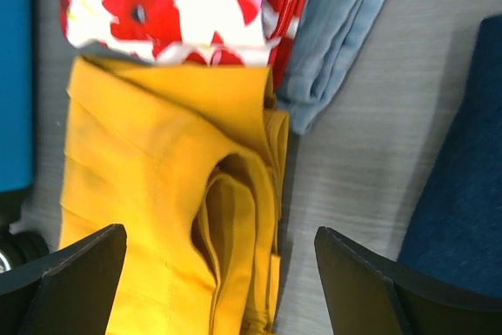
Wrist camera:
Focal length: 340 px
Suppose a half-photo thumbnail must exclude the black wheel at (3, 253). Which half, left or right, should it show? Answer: right
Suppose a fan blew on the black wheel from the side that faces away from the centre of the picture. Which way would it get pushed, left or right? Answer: right
